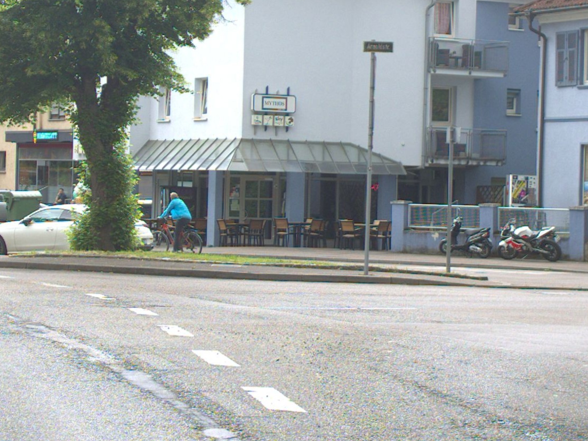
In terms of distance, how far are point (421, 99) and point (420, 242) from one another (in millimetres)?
7558

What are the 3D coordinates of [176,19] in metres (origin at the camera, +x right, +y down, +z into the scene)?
(-2.55, -4.31, 39.46)

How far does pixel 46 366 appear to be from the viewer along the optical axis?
49.8 ft

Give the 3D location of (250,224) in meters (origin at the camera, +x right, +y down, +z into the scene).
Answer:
(-1.37, 0.13, 57.73)

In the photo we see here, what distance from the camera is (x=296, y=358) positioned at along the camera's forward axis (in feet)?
54.0

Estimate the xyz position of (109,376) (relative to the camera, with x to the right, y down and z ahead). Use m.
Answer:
(-1.46, 1.22, 14.39)

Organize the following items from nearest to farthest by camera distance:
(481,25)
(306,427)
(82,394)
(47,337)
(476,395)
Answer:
1. (306,427)
2. (82,394)
3. (476,395)
4. (47,337)
5. (481,25)

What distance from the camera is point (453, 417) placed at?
1248 centimetres

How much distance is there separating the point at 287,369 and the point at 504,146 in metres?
46.5

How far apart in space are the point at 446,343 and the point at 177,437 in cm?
833

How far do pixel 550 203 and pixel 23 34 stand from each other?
21244 millimetres

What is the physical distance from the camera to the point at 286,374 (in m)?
15.1

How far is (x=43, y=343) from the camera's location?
17353 millimetres

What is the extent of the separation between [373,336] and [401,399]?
601 cm

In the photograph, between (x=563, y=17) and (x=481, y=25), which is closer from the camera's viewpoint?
(x=563, y=17)

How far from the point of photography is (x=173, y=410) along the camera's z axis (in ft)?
39.9

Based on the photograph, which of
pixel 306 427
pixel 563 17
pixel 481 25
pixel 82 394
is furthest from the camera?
pixel 481 25

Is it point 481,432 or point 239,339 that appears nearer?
point 481,432

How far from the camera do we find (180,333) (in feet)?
62.3

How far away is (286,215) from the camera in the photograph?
201 ft

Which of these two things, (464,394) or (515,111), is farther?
(515,111)

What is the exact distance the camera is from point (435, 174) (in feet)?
203

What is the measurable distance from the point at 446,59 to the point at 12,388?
151 feet
